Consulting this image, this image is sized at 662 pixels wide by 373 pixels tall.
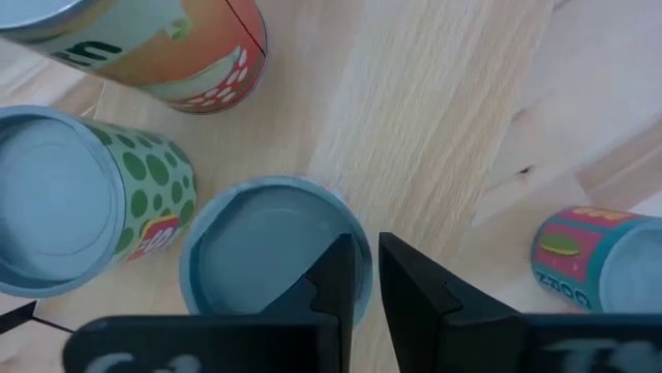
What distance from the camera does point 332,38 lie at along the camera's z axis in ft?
0.537

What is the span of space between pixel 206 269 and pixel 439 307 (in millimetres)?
88

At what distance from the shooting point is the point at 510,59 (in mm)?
163

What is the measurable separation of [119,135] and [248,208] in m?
0.059

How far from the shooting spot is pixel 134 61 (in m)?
0.094

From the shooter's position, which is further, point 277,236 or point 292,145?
point 292,145

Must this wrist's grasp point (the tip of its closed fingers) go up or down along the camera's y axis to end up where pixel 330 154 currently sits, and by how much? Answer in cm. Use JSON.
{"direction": "up", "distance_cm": 3.6}

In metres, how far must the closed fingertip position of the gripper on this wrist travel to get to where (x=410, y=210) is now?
0.066

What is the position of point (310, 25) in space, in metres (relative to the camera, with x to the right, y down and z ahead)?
(-0.012, -0.081, 0.164)

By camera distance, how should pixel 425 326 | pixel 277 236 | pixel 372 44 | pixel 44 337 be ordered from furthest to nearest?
pixel 44 337, pixel 372 44, pixel 277 236, pixel 425 326

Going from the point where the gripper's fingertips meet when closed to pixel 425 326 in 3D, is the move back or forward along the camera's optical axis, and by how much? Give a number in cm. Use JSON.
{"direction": "back", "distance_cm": 4.5}

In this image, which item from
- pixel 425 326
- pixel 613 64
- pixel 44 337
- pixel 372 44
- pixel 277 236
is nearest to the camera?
pixel 425 326

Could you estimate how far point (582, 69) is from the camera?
204 millimetres

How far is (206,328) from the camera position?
0.114 ft

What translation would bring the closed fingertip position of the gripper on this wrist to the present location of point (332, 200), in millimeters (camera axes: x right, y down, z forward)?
(-11, -16, 2)

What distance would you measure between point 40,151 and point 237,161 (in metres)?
0.076

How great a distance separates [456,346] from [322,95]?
0.136 m

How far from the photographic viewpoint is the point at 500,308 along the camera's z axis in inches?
2.39

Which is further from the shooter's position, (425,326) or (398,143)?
(398,143)

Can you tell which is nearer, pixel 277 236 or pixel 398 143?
pixel 277 236

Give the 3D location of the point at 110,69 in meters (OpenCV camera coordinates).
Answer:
(-0.064, -0.034, 0.095)

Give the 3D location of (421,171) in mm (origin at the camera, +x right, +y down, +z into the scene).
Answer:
(43, -9, 167)

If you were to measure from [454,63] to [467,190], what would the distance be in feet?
0.205

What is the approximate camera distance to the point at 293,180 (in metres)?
0.112

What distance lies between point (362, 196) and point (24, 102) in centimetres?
22.7

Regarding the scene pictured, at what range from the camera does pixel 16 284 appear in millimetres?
116

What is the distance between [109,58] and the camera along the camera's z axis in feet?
0.288
